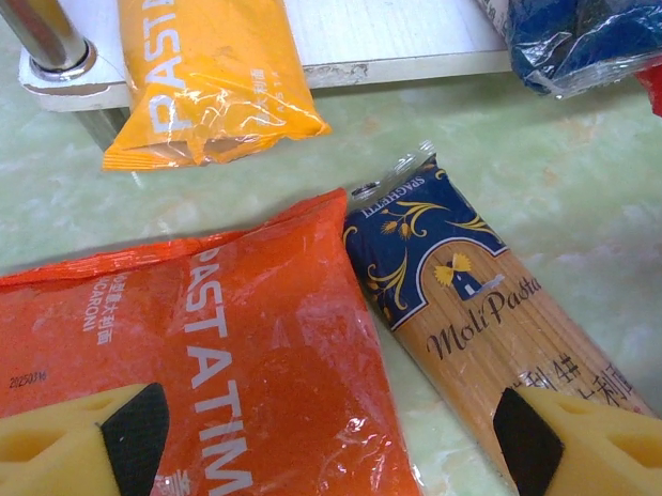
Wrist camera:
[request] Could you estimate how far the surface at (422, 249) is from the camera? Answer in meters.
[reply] 0.20 m or so.
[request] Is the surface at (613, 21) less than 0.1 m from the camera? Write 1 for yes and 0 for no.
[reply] 0
